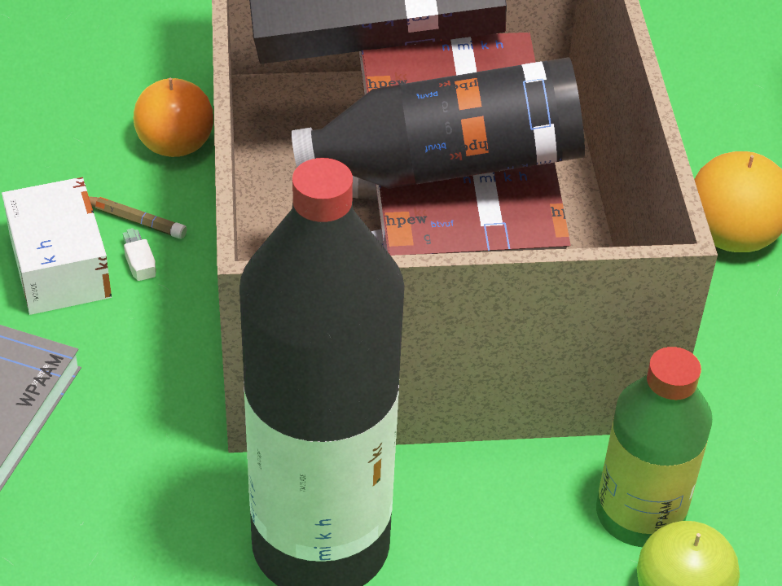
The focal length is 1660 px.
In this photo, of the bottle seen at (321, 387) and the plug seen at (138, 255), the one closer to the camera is the bottle.
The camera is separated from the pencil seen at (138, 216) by 123.8 cm.
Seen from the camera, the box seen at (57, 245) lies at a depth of 116.5 cm.
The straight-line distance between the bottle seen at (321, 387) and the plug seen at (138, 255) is 36.4 cm.
